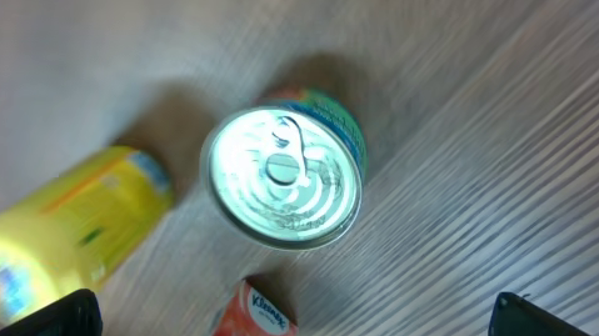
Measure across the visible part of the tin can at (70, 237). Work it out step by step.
True span ≈ 5.3 cm
Endpoints: (40, 189), (101, 285)
Span in the image = √((101 − 40)² + (285 − 189)²) = 114 px
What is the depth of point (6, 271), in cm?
17.2
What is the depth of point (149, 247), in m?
0.28
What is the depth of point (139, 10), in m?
0.20
